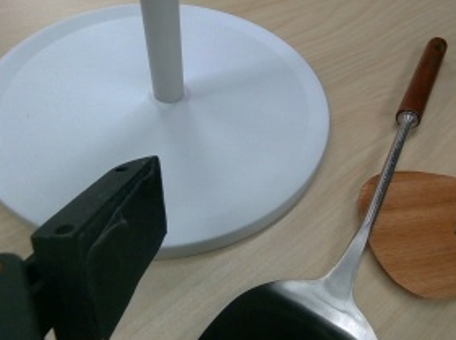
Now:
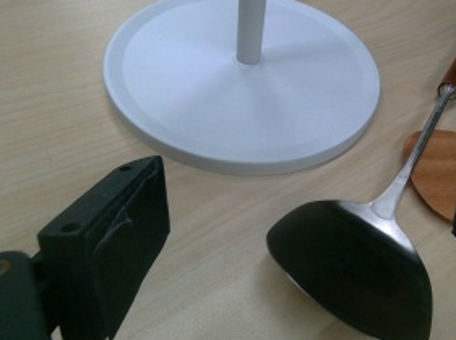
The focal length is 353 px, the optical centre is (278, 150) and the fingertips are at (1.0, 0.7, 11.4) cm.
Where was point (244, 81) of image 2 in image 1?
[163, 126]
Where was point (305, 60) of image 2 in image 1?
[240, 91]
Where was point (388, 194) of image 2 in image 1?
[345, 262]
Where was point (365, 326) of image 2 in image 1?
out of view
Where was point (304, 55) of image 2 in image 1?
[238, 85]
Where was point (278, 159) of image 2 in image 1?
[204, 235]
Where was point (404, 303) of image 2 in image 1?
out of view
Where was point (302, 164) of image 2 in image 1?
[236, 236]
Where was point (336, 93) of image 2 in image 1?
[278, 132]
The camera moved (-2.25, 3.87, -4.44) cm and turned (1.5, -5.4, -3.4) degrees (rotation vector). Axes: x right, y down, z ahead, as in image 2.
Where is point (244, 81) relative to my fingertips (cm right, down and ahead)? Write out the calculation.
In image 1: (163, 126)
Lens distortion: small
With the camera's turn undone = (163, 126) rotated by (-1.5, 5.4, 3.4) degrees = (200, 130)
Shift in y = 130 − 81 = 49 px
Pixels from centre = 130 − 150 = -20 px
Depth = (focal length × move down − pixels from centre × move ahead) ÷ shift = (353 × 3.87 − (-20) × (-4.44)) ÷ 49 = (1366.11 − 88.8) ÷ 49 = 1277.31 ÷ 49 = 26.1 cm
Right of the camera = (x − centre x) × depth ÷ focal length = (244 − 278) × 26.1 ÷ 353 = -2.5 cm
Down from the camera = (y − centre y) × depth ÷ focal length = (81 − 150) × 26.1 ÷ 353 = -5.1 cm
From the fingertips = (right, down, depth) − fingertips = (-2.5, -5.1, 26.1) − (1.0, 0.7, 11.4) = (-3.5, -5.8, 14.7) cm
Would the fingertips close on that exact spot? no
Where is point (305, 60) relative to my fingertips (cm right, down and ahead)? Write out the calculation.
In image 1: (240, 91)
Lens distortion: small
With the camera's turn undone = (240, 91) rotated by (-1.5, 5.4, 3.4) degrees = (277, 100)
Shift in y = 100 − 60 = 40 px
Pixels from centre = 100 − 150 = -50 px
Depth = (focal length × move down − pixels from centre × move ahead) ÷ shift = (353 × 3.87 − (-50) × (-4.44)) ÷ 40 = (1366.11 − 222) ÷ 40 = 1144.11 ÷ 40 = 28.6 cm
Right of the camera = (x − centre x) × depth ÷ focal length = (305 − 278) × 28.6 ÷ 353 = 2.2 cm
Down from the camera = (y − centre y) × depth ÷ focal length = (60 − 150) × 28.6 ÷ 353 = -7.3 cm
From the fingertips = (right, down, depth) − fingertips = (2.2, -7.3, 28.6) − (1.0, 0.7, 11.4) = (1.2, -8.0, 17.2) cm
Would the fingertips close on that exact spot? no
